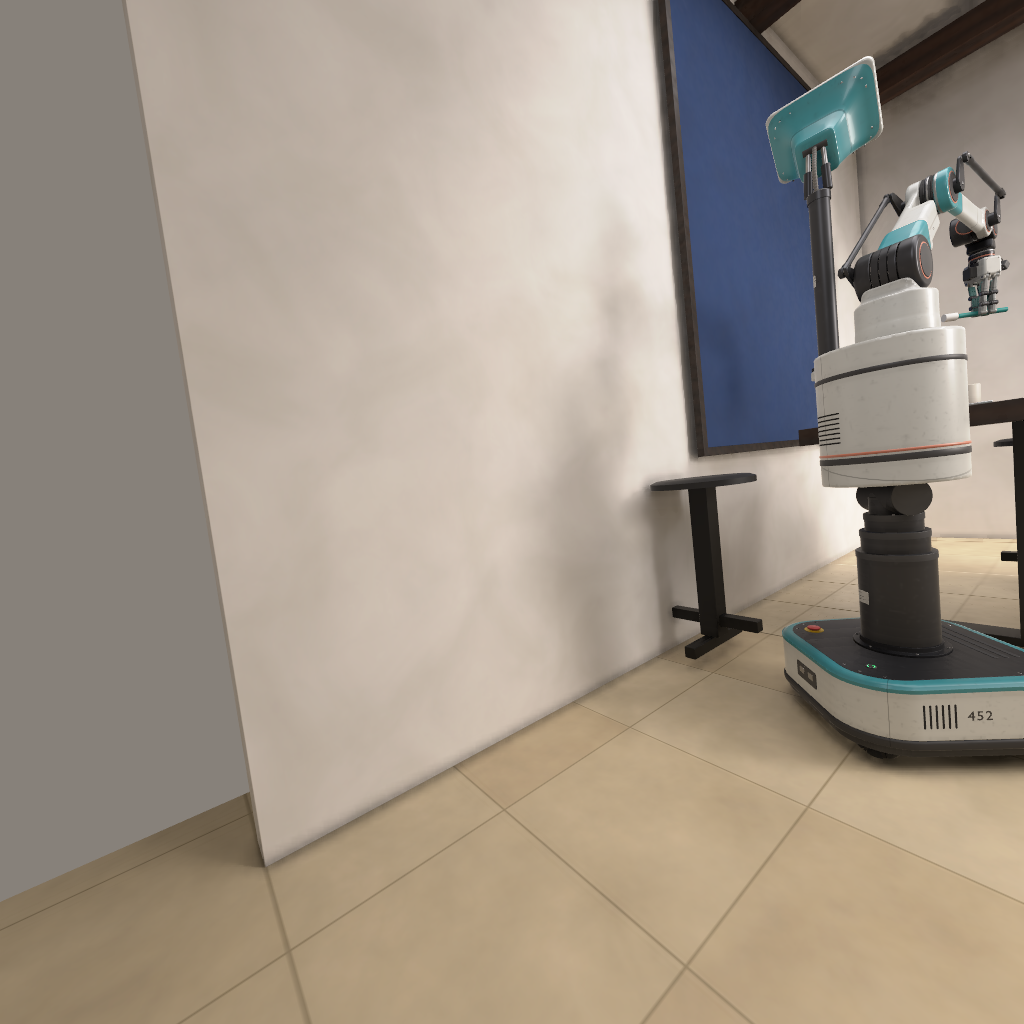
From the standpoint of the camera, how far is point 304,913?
2.703 feet

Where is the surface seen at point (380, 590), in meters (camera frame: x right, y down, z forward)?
(-0.318, 0.190, 1.096)

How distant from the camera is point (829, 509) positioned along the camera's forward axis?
2843mm

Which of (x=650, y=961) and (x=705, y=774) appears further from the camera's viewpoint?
(x=705, y=774)

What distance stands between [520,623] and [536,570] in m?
0.166

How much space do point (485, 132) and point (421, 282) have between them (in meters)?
0.537

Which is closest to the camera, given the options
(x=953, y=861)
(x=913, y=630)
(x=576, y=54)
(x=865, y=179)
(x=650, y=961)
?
(x=650, y=961)

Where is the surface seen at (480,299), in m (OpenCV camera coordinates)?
(-0.089, -0.602, 1.284)

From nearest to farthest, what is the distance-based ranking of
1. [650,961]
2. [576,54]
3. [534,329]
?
[650,961], [534,329], [576,54]

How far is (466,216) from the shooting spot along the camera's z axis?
1260 mm

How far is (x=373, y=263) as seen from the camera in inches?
43.24

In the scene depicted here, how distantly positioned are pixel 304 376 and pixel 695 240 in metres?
1.692

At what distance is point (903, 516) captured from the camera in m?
1.104

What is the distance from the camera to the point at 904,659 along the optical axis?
3.584ft

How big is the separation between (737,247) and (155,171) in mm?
2166

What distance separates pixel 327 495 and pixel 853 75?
5.876ft

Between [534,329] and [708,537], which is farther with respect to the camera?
[708,537]

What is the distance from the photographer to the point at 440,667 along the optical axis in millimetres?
1190

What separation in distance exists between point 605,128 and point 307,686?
6.618 ft

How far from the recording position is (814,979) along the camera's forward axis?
0.630 m

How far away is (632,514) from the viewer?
1676 mm

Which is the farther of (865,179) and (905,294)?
(865,179)

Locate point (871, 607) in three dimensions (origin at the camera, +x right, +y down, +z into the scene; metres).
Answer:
(0.922, 0.245, 1.163)
